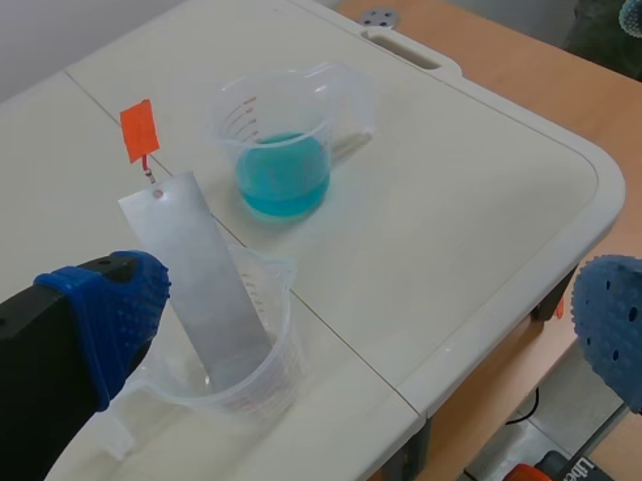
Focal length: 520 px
Looking at this photo, what's the depth of the point at <343, 370>? Use meters. Tell me briefly.
=> Close to 0.348 m.
Looking at this photo, what's the depth of the point at <38, 299>? Use meters. Tell me briefly.
=> Close to 0.083 m.
Looking at this photo, what's the depth of the point at <192, 370>? Use meters. Tell me briefly.
=> Close to 0.358 m.
Looking at this photo, what's the depth of the point at <161, 47>? Use meters. Tell me briefly.
=> Close to 0.610 m.
Looking at this photo, what's the depth of the point at <292, 467>? Use meters. Tell me briefly.
=> Close to 0.315 m.
Looking at this photo, what's the depth of the point at <582, 382>? Use meters. Tell me briefly.
=> Close to 1.240 m.
